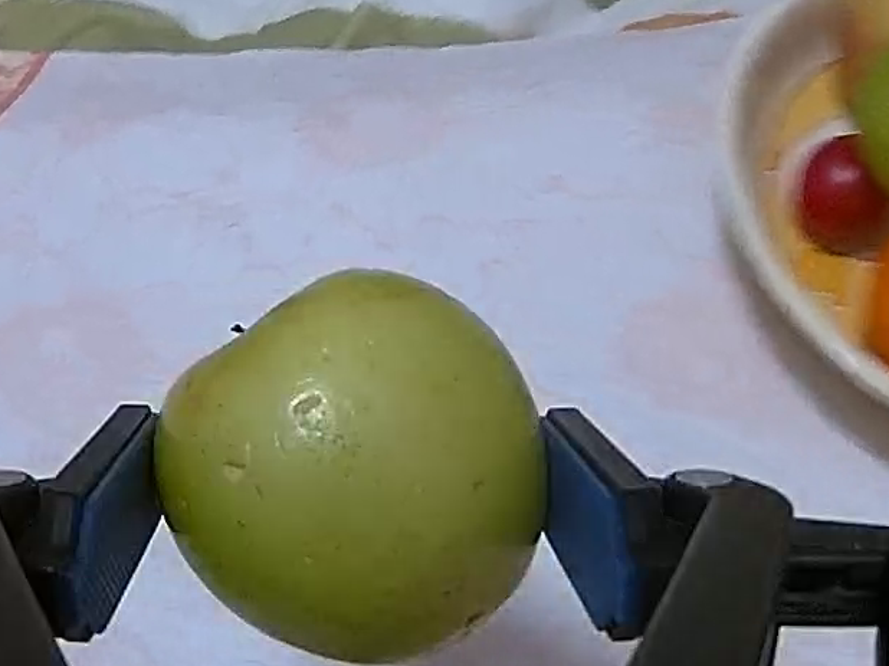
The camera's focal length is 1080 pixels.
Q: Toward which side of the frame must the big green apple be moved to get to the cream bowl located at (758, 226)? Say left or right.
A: Right.
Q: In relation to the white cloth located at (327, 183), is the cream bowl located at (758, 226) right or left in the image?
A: Right.
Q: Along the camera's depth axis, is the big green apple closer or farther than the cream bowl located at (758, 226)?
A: Closer.
